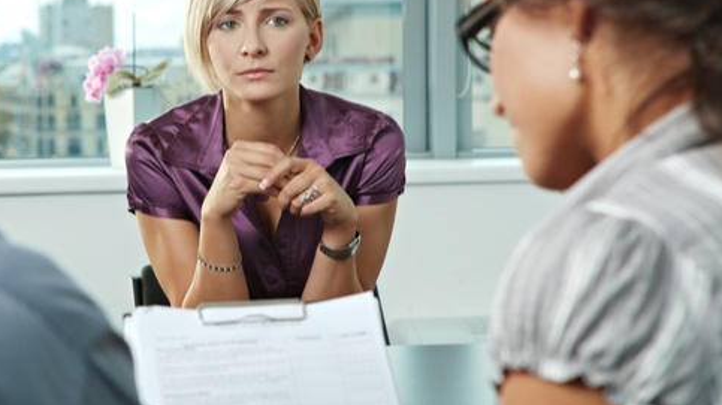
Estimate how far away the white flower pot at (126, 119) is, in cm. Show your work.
Edge pixels: (124, 88), (124, 168)
Real span ≈ 26.3 cm
Span in the image = 168 - 88 = 80 px
Focal length ≈ 1340 px
Depth = focal length · real span / span in the image = 1340 · 26.3 / 80 = 440.5 cm
